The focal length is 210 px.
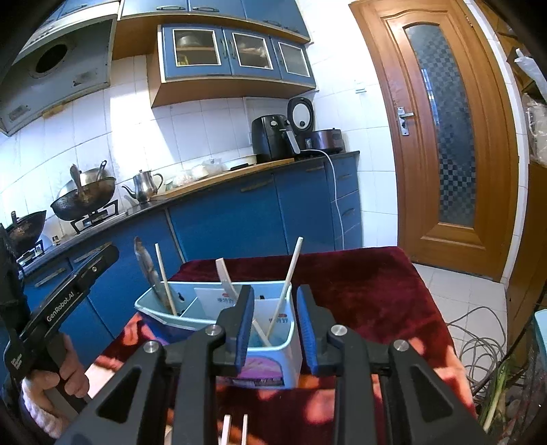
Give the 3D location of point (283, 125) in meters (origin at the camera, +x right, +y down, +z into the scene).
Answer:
(0.053, -0.637, 1.076)

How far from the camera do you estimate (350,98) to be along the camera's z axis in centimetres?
113.2

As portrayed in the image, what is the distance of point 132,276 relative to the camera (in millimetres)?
558

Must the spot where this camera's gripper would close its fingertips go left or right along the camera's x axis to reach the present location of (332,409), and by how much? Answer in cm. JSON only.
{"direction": "right", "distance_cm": 6.0}

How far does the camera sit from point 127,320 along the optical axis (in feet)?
1.801

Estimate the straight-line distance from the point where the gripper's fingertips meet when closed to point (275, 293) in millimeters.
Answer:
90

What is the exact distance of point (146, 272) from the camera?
0.240 m

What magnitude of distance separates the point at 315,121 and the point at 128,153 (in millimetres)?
1309

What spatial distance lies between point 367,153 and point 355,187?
0.259 m

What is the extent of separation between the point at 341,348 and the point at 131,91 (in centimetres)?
138.0

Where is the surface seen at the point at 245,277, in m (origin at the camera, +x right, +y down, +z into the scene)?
(-0.063, 0.087, 0.453)

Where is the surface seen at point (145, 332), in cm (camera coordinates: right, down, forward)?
(-25.4, 18.7, 32.7)

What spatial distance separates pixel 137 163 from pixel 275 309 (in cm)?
110.6

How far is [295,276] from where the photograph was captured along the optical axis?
420 millimetres

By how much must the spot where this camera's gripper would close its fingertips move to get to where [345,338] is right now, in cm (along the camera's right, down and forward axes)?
(2.6, 0.2, -5.9)

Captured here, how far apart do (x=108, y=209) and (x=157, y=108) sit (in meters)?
0.653

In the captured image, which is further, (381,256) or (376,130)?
(376,130)

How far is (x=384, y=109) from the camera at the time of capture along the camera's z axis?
3.294ft

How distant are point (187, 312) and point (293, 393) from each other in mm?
159

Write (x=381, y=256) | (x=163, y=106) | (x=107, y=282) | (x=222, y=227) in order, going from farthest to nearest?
(x=163, y=106)
(x=222, y=227)
(x=107, y=282)
(x=381, y=256)

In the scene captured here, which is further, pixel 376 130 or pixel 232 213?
pixel 376 130

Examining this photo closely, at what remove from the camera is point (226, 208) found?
754 mm

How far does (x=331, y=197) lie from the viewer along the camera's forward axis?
1.177m

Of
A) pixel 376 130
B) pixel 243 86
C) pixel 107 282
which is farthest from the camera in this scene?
pixel 376 130

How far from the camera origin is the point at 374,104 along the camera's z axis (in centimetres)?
103.7

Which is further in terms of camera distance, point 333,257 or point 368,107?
point 368,107

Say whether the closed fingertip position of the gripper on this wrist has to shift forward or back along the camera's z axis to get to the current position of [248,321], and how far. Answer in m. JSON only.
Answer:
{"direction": "back", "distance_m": 0.034}
